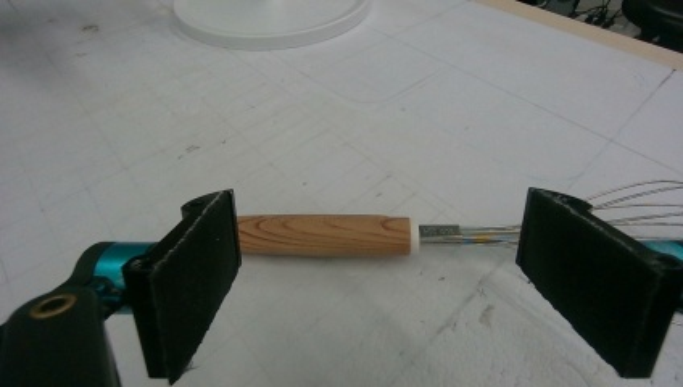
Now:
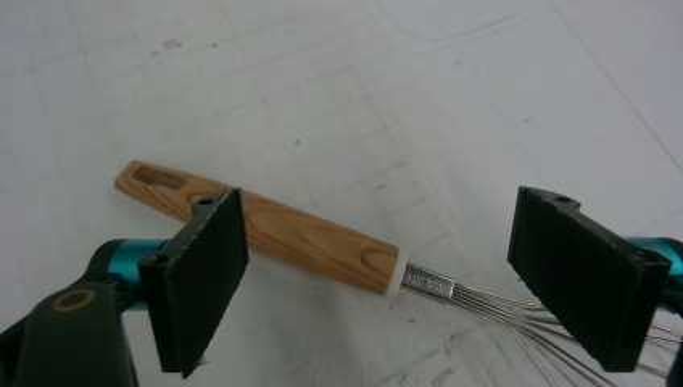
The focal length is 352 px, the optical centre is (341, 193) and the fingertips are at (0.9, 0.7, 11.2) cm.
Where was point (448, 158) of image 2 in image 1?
[421, 164]
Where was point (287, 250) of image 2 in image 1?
[323, 239]
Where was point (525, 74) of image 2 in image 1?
[452, 104]
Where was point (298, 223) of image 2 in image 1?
[325, 218]
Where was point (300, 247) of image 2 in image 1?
[333, 233]
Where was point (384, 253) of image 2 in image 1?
[398, 219]
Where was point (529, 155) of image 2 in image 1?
[479, 148]
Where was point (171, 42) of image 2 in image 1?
[191, 147]
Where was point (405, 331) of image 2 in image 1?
[440, 287]
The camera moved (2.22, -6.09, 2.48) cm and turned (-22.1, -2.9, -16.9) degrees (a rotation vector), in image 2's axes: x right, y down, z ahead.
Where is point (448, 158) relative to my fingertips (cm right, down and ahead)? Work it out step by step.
In image 1: (421, 164)
Lens distortion: small
Corrected for the turn = (421, 164) rotated by (22.1, 2.9, 16.9) degrees = (476, 48)
Disparity in y = 48 - 158 = -110 px
Pixels from centre = 48 - 193 = -145 px
Depth = (focal length · move down - pixels from centre · move ahead) / disparity = (352 · (-6.09) - (-145) · 2.48) / (-110) = (-2143.68 - (-359.6)) / (-110) = -1784.08 / (-110) = 16.2 cm
Right of the camera = (x - centre x) · depth / focal length = (448 - 341) · 16.2 / 352 = 4.9 cm
Down from the camera = (y - centre y) · depth / focal length = (158 - 193) · 16.2 / 352 = -1.6 cm
Offset = (right, down, depth) - fingertips = (4.9, -1.6, 16.2) - (0.9, 0.7, 11.2) = (4.0, -2.3, 5.0) cm
Would closing now pinch that exact spot? no
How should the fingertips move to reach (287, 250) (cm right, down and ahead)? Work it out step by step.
In image 1: (323, 239)
Lens distortion: small
Corrected for the turn = (323, 239) rotated by (22.1, 2.9, 16.9) degrees = (348, 98)
Disparity in y = 98 - 250 = -152 px
Pixels from centre = 98 - 193 = -95 px
Depth = (focal length · move down - pixels from centre · move ahead) / disparity = (352 · (-6.09) - (-95) · 2.48) / (-152) = (-2143.68 - (-235.6)) / (-152) = -1908.08 / (-152) = 12.6 cm
Right of the camera = (x - centre x) · depth / focal length = (287 - 341) · 12.6 / 352 = -1.9 cm
Down from the camera = (y - centre y) · depth / focal length = (250 - 193) · 12.6 / 352 = 2.0 cm
Offset = (right, down, depth) - fingertips = (-1.9, 2.0, 12.6) - (0.9, 0.7, 11.2) = (-2.8, 1.3, 1.4) cm
Would closing now pinch that exact spot? maybe
